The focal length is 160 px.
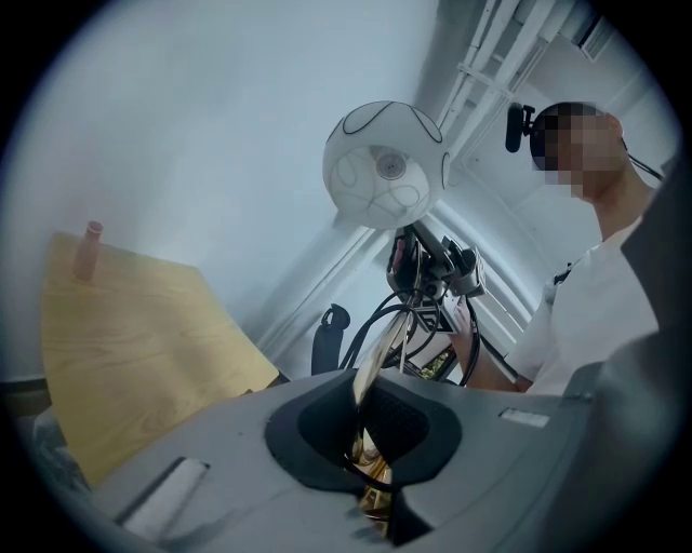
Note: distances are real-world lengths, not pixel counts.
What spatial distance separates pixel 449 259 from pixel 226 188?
2.542 ft

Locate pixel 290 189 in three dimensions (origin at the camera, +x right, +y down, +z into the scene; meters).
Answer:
(-0.318, -0.490, 0.824)

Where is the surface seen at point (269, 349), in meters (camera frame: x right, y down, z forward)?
(-0.654, 0.618, 1.241)

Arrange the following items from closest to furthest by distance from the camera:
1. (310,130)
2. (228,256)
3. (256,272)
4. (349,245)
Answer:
1. (310,130)
2. (228,256)
3. (256,272)
4. (349,245)

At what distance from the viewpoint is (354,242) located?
4.492ft

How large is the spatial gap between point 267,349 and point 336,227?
1294 mm

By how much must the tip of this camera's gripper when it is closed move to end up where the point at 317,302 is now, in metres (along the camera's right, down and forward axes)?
(-0.250, 0.161, 1.195)

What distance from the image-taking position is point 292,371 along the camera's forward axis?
4.327ft

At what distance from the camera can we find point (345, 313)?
1.133 m

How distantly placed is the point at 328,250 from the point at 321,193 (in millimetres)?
567

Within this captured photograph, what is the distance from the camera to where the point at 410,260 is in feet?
0.734

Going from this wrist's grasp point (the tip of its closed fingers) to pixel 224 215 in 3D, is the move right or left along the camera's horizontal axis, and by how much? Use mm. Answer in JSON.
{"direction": "left", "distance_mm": 547}

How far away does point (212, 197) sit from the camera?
1.615ft

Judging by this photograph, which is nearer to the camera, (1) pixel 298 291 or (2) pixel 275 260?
(2) pixel 275 260

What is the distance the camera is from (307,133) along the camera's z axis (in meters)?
0.624

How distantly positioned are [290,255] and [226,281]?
56.5cm

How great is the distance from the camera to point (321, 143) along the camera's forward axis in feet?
2.426

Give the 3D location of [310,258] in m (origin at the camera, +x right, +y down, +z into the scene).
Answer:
(-0.341, -0.170, 1.511)

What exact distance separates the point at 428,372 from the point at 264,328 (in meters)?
1.959

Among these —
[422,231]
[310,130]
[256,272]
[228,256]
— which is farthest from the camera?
[256,272]

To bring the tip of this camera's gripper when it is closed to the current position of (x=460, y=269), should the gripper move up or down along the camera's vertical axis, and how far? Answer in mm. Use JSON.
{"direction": "up", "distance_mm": 64}

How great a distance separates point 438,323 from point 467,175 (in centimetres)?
221.4

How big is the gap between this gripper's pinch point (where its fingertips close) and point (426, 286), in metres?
0.154

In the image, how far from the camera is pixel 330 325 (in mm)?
981

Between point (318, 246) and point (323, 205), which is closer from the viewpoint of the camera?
point (323, 205)

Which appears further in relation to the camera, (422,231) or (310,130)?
(310,130)

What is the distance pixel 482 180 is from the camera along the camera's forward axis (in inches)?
56.98
